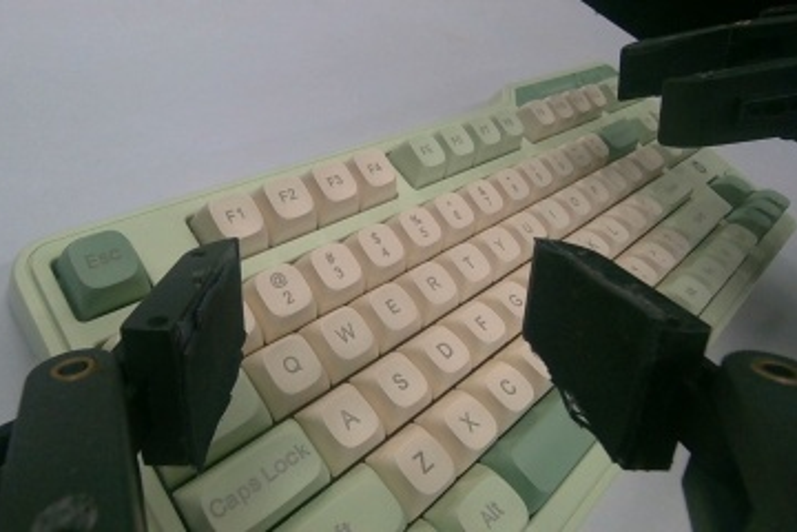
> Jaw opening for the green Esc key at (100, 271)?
That'd be about 20 mm.
